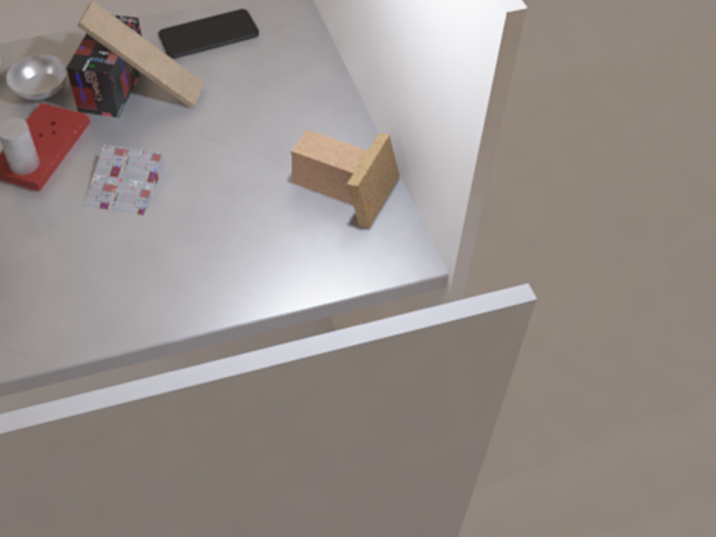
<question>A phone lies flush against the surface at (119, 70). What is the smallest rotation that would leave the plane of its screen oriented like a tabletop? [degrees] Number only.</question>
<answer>89</answer>
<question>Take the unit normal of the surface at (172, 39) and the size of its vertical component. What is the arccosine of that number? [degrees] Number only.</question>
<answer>0</answer>
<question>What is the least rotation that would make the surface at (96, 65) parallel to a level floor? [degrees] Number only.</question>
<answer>2</answer>
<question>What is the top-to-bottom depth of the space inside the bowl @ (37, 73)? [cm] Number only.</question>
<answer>2.4</answer>
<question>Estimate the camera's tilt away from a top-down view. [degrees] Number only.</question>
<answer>37</answer>
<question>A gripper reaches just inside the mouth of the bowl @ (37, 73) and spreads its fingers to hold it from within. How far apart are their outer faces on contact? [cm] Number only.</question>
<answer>8.7</answer>
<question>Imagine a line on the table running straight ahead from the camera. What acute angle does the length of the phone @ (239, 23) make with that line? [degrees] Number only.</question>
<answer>63</answer>
